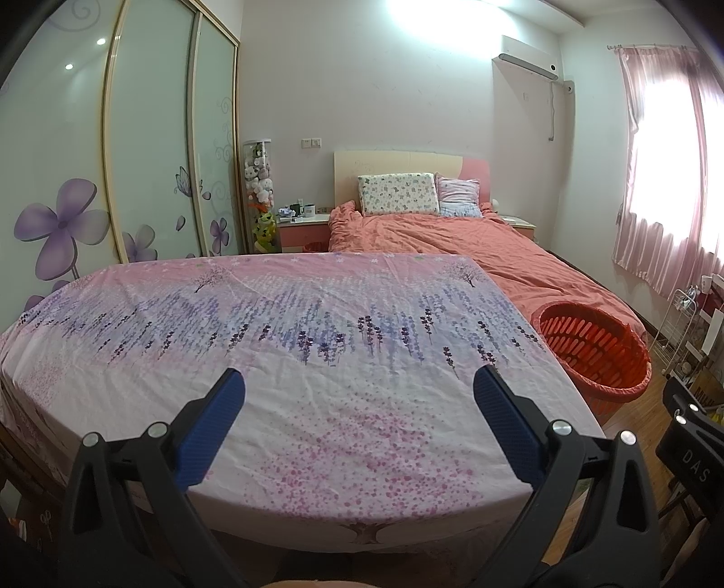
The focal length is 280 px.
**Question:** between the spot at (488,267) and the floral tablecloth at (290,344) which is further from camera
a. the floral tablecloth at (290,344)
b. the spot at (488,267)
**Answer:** b. the spot at (488,267)

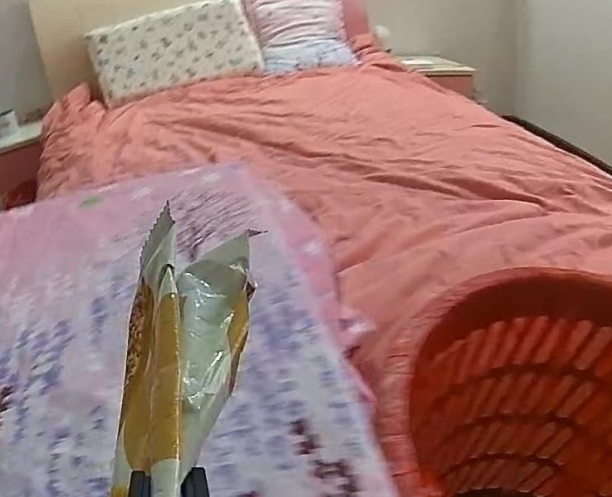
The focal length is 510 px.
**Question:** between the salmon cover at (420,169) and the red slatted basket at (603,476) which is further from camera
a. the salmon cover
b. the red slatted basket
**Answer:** a. the salmon cover

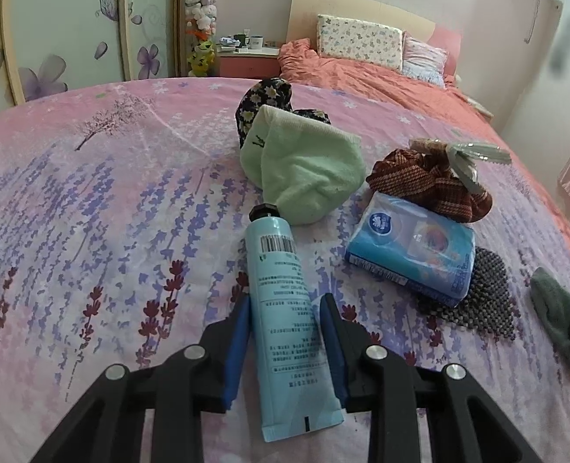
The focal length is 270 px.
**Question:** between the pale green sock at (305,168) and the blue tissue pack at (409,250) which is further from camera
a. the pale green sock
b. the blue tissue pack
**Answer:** a. the pale green sock

